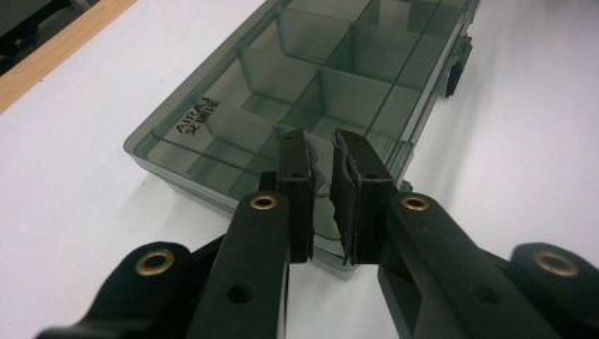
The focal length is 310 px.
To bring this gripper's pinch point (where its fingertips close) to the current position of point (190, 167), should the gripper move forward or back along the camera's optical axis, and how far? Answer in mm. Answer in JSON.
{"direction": "forward", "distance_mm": 49}

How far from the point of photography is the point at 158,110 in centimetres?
17.8

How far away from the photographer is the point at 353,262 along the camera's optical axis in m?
0.089

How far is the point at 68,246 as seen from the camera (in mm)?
189

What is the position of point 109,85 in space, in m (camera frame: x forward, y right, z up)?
(0.273, -0.170, 0.076)

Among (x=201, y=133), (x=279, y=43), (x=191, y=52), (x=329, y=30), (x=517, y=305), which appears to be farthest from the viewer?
(x=191, y=52)

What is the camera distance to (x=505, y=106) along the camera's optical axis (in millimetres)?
205

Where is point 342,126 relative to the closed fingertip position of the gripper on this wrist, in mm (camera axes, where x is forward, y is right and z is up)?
(102, 25, 25)

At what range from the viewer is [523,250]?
6.4 centimetres

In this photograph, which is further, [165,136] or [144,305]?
[165,136]

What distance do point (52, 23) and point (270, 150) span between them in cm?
222.2

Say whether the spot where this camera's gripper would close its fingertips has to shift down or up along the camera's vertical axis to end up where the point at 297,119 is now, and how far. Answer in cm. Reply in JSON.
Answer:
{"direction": "up", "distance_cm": 2.5}

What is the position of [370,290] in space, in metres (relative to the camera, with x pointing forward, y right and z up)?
(0.153, 0.036, -0.061)

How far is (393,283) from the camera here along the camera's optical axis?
77 millimetres

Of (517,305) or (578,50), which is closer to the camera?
(517,305)

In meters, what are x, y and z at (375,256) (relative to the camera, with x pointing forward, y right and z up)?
(0.088, 0.022, -0.025)

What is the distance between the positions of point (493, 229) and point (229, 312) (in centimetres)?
16.1

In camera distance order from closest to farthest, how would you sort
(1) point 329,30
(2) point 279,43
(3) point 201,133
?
(3) point 201,133
(1) point 329,30
(2) point 279,43

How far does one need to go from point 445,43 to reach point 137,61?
0.866 feet

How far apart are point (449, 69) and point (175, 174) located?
17.2cm

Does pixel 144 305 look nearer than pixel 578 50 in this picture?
Yes

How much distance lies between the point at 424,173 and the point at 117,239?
19.2 cm

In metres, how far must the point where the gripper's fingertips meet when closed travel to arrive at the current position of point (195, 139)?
0.090

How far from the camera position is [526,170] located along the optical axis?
0.178 metres

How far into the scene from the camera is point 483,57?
0.766ft

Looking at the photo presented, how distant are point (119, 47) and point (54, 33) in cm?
186.6

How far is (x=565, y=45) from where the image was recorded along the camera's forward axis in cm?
22.9
